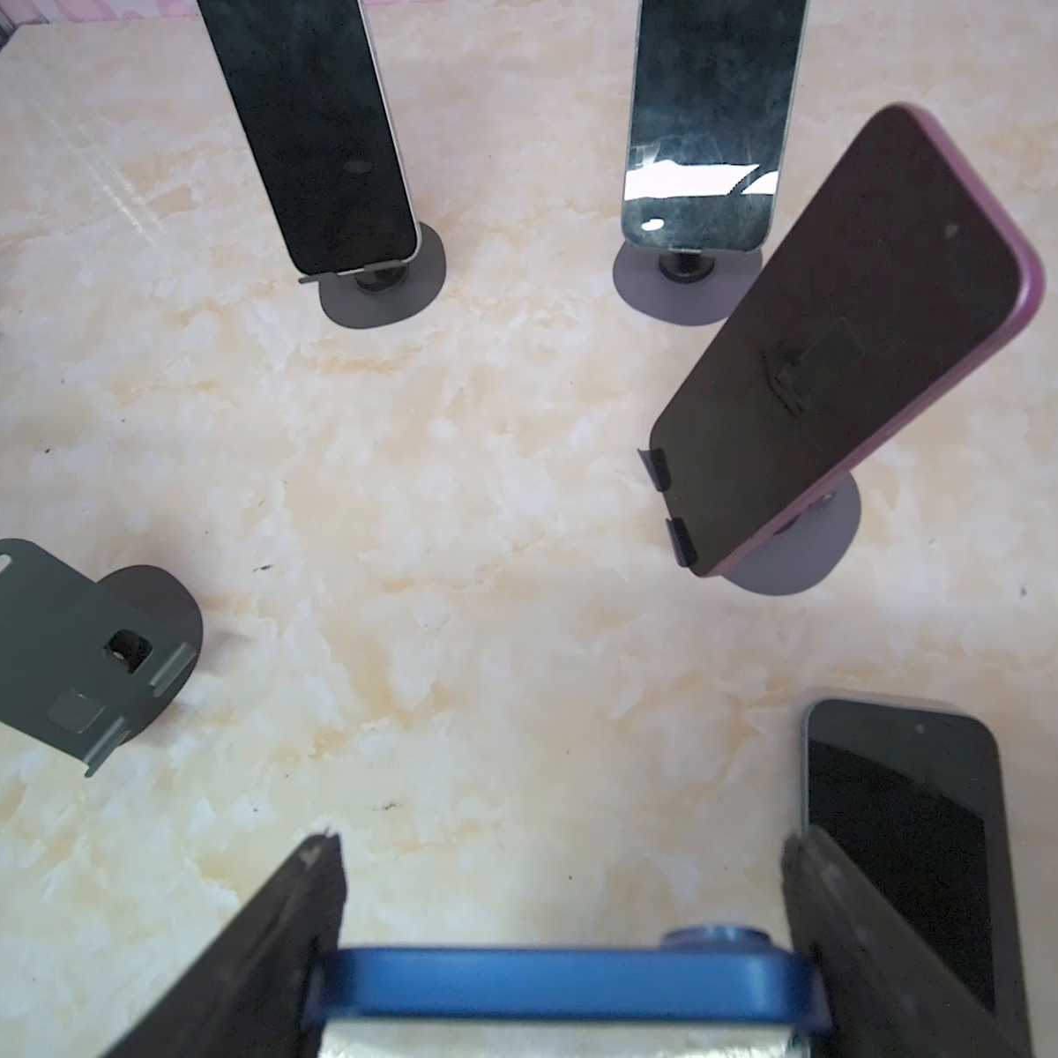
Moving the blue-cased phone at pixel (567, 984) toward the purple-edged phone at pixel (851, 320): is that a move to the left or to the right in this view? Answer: Right.
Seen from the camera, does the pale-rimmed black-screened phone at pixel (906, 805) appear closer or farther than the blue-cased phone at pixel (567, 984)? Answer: Farther.
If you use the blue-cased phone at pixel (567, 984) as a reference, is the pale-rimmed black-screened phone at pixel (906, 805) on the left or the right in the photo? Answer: Right.
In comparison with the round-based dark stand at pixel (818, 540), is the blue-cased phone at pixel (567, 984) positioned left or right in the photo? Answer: Left.
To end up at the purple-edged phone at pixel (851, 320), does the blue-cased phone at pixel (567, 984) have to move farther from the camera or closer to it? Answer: Farther.
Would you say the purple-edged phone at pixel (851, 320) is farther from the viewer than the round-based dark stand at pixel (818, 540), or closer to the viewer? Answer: Closer.
